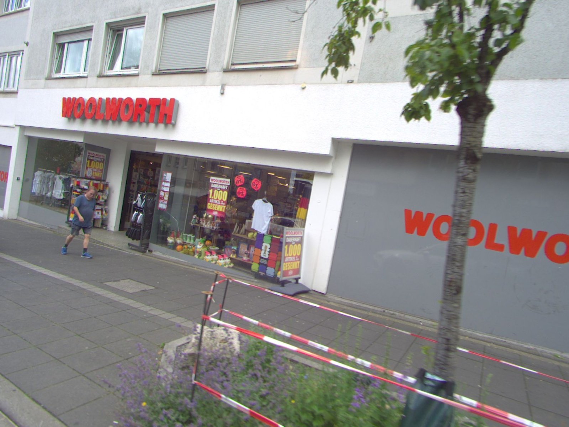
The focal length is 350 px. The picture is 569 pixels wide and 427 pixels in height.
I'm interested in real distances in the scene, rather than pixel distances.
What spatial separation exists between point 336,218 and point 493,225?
2503mm

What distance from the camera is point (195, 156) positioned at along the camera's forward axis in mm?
8294

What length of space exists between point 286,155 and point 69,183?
891 centimetres

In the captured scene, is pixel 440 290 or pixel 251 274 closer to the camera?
pixel 440 290

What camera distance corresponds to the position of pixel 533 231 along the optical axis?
16.6ft

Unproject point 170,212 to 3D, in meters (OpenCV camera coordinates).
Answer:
(-3.12, -0.01, 9.54)

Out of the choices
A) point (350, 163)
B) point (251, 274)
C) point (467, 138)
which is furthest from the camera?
point (251, 274)

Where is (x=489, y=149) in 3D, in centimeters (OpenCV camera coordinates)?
(121, -36, 209)

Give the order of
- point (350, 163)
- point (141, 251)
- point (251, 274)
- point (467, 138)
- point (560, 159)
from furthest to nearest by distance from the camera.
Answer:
point (141, 251), point (251, 274), point (350, 163), point (560, 159), point (467, 138)

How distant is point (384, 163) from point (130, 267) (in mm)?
5387

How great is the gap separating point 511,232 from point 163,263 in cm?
672

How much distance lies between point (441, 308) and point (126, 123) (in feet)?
28.1

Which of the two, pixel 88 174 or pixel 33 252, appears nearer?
pixel 33 252

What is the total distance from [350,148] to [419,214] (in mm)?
1687

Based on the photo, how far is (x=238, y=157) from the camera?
7.66 m

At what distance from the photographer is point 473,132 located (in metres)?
2.03

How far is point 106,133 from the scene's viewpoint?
9824 mm

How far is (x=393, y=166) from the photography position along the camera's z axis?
6123 millimetres

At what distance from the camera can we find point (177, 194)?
9.48 meters

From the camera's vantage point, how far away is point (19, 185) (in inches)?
500

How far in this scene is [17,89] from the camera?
13871mm

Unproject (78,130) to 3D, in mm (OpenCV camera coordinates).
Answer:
(-6157, -2379, 10472)

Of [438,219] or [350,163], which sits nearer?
[438,219]
